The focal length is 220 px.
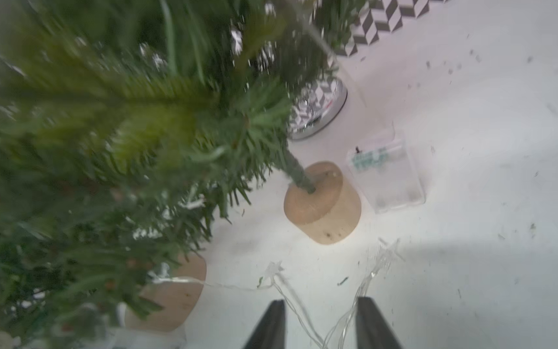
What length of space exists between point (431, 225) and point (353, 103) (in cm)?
23.2

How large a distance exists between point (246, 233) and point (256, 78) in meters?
0.237

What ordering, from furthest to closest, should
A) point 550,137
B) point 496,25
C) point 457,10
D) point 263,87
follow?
point 457,10, point 496,25, point 550,137, point 263,87

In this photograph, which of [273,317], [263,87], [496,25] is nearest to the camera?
[273,317]

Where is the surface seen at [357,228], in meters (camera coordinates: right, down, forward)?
(0.084, 0.053, 0.221)

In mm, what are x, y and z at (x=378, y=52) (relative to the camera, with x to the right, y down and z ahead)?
(190, -215, 406)

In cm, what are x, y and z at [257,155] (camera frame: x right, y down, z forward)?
(-1.1, -0.9, 12.2)

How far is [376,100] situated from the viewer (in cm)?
32.8

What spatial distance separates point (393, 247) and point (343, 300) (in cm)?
6.5

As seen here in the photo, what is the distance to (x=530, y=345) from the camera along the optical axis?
11.1 centimetres

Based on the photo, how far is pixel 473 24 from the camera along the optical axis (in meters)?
0.299

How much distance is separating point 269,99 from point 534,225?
0.669 ft

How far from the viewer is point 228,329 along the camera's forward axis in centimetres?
24.4

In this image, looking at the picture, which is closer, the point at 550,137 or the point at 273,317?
the point at 273,317

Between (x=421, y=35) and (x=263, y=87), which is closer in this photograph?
(x=263, y=87)

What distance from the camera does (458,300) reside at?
14.2cm

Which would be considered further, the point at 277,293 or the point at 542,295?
the point at 277,293

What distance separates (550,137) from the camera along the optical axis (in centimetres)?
16.4

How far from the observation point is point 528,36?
23.1cm

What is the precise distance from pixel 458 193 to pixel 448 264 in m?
0.063

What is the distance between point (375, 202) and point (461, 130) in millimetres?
119

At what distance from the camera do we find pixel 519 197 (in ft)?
0.507

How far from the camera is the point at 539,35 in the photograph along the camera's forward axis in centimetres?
22.4
